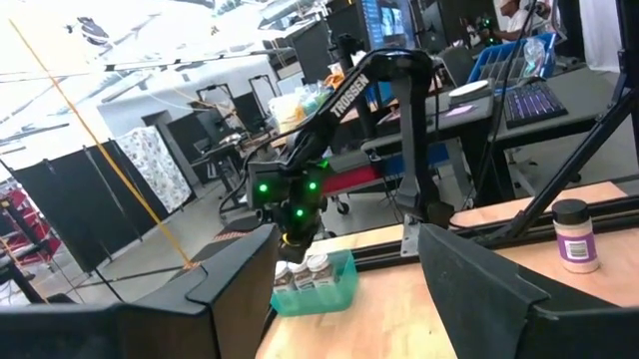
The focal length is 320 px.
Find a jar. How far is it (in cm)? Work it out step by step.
Pixel: (571, 215)
Edges: (568, 200), (582, 272)
Size in the image = sqrt((582 - 568)^2 + (272 - 200)^2) = 73 px
Actual size: about 11.5 cm
Distance = focal length * actual size / size in the image = 320 * 11.5 / 73 = 50.4 cm
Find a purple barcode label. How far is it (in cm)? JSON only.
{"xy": [577, 250], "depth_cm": 49.3}
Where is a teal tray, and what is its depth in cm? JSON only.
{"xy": [318, 300], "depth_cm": 65.2}
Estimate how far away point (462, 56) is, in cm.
258.5
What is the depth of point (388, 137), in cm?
122.5
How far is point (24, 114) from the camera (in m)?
4.54
